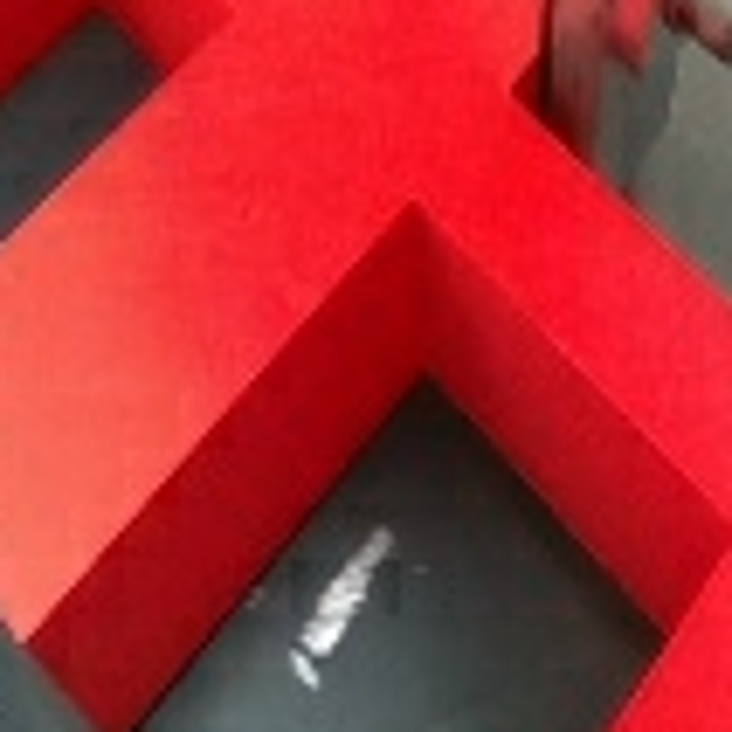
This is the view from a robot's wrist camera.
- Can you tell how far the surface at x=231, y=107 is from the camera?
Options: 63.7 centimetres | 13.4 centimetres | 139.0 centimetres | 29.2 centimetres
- 13.4 centimetres
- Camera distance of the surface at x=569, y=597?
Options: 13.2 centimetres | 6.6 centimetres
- 13.2 centimetres
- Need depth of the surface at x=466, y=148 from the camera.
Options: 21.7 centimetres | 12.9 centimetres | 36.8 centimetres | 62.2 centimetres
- 12.9 centimetres
